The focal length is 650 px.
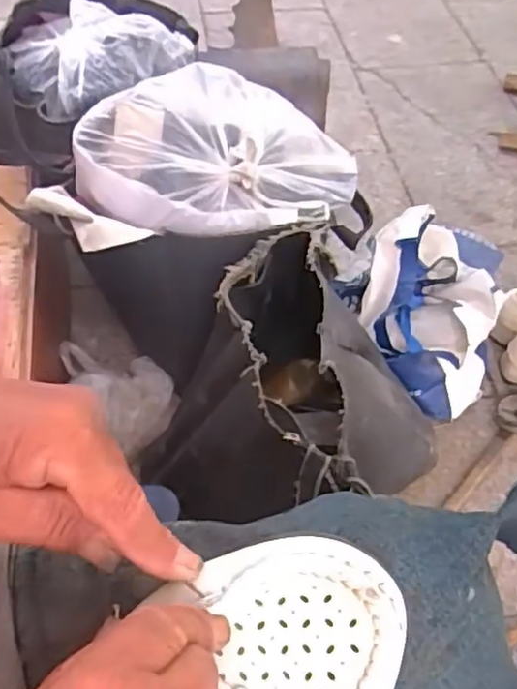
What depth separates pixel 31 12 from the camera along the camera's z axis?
0.848 meters

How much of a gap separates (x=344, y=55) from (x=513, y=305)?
0.725 meters

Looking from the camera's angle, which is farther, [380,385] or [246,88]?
[246,88]

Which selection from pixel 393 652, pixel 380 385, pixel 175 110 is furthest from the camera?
pixel 175 110

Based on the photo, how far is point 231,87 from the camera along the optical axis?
0.728 metres

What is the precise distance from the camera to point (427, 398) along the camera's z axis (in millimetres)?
780

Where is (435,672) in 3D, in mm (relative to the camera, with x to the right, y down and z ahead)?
(70, 130, 240)

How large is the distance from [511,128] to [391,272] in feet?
1.910

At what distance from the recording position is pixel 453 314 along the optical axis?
0.728 m

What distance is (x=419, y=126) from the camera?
1.209 meters

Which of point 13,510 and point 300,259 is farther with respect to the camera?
point 300,259

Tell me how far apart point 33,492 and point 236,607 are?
0.291ft

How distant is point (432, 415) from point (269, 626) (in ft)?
1.935

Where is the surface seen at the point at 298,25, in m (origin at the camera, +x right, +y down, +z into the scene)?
(0.089, -0.663, 1.460)

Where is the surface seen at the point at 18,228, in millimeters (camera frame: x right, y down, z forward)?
(-264, -123, 749)

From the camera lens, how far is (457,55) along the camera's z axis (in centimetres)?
133.9

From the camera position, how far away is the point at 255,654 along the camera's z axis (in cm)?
23.5

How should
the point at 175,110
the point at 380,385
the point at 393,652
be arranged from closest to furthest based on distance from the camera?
the point at 393,652
the point at 380,385
the point at 175,110

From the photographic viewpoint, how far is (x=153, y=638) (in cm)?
20.0

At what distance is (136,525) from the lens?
0.237m

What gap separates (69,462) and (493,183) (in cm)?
101.1

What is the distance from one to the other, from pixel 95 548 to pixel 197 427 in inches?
15.20
